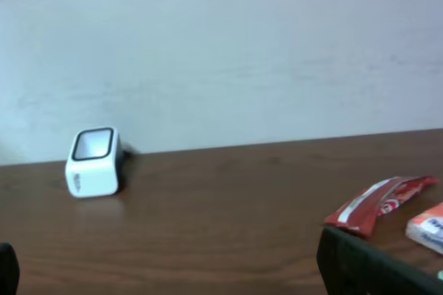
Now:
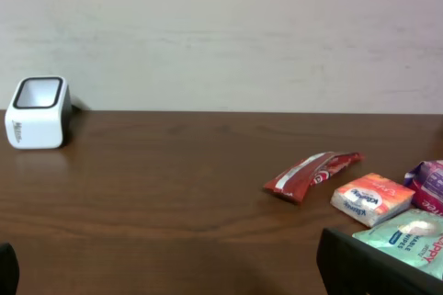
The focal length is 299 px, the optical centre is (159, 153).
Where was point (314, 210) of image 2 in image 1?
[388, 244]
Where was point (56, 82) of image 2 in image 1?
[108, 132]
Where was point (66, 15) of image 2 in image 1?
[113, 71]
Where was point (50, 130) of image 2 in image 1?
[105, 177]
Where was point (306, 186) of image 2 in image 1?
[373, 217]
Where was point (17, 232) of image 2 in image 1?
[84, 279]
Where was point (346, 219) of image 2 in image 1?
[429, 253]
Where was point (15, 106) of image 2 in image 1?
[73, 158]
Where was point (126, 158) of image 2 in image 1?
[179, 199]
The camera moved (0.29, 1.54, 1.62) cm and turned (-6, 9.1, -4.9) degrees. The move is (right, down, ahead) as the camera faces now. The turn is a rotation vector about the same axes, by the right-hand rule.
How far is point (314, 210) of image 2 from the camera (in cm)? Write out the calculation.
In image 1: (388, 244)
Lens distortion: small
Without the rotation = (388, 244) rotated by (6, -9.1, 4.9) degrees = (310, 219)
Parallax in y = 219 - 210 = 9 px, too small to triangulate
Depth ~ 35.8 cm
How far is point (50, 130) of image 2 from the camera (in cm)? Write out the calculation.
In image 1: (105, 177)
Lens distortion: small
Without the rotation = (105, 177) rotated by (6, -9.1, 4.9) degrees = (54, 139)
Parallax in y = 139 - 130 = 9 px, too small to triangulate
Depth ~ 46.4 cm
